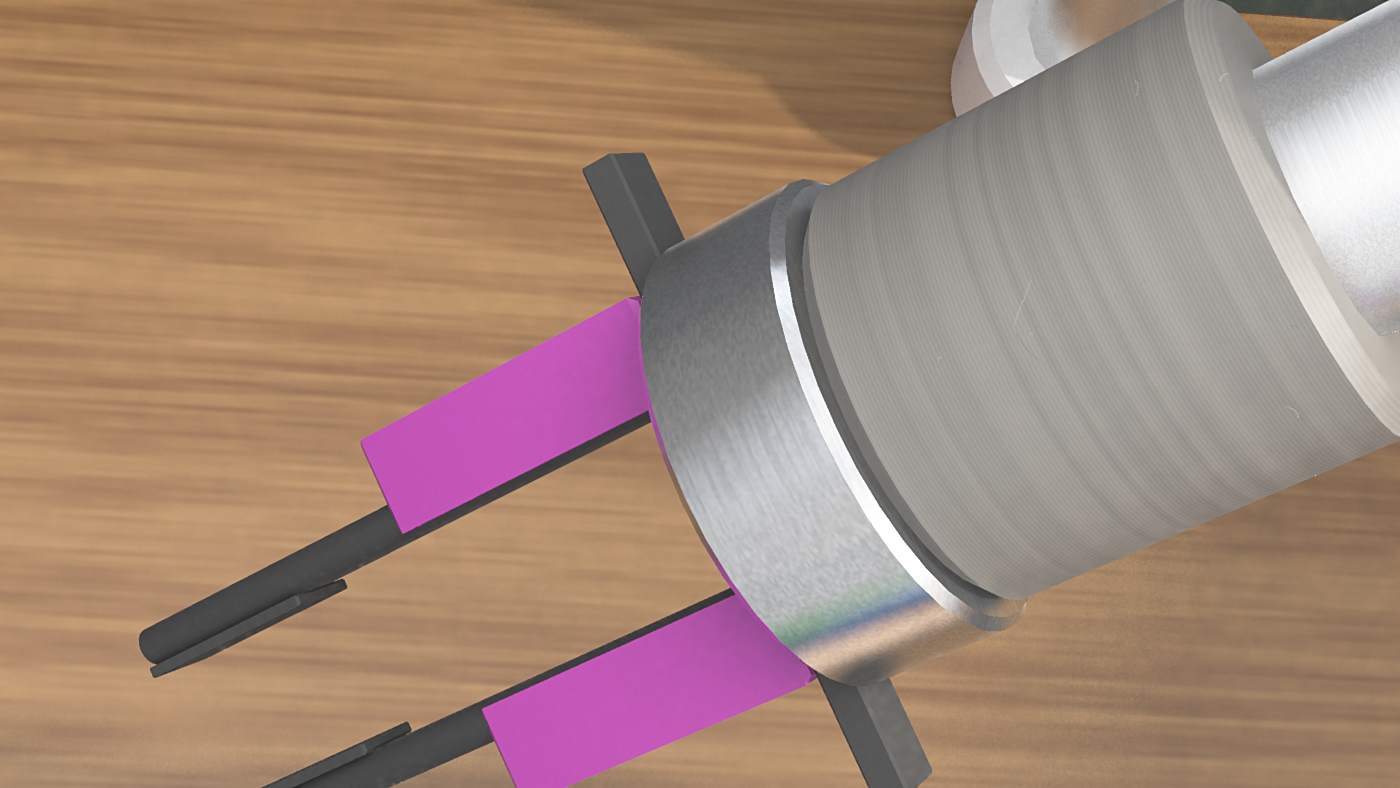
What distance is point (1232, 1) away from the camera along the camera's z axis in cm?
70.8

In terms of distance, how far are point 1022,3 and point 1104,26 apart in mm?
43

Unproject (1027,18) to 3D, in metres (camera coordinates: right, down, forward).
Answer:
(0.087, -0.100, 0.575)

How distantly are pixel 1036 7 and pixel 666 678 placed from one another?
11.44 inches

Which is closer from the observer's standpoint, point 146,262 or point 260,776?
point 260,776

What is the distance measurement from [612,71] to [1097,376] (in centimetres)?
34.0

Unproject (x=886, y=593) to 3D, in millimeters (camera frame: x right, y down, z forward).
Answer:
(26, 27, 296)

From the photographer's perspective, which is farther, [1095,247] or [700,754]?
[700,754]

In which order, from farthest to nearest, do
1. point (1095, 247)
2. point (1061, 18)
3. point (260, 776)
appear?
point (1061, 18) > point (260, 776) > point (1095, 247)

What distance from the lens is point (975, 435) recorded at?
0.284m

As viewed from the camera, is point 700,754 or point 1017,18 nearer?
point 700,754

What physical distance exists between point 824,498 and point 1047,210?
48mm

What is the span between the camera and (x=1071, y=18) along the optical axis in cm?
54.6

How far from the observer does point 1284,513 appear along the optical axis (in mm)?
566

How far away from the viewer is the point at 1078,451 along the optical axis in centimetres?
28.2

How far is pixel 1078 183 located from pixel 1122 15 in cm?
26.9

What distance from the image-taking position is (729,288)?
0.985 feet

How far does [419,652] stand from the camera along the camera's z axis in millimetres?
528

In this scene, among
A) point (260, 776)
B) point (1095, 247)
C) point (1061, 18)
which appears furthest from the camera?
point (1061, 18)

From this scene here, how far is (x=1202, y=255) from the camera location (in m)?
0.268

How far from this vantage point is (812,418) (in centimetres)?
28.8

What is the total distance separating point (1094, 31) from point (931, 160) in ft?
0.862

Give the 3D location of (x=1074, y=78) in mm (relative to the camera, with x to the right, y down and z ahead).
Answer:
(50, -42, 288)
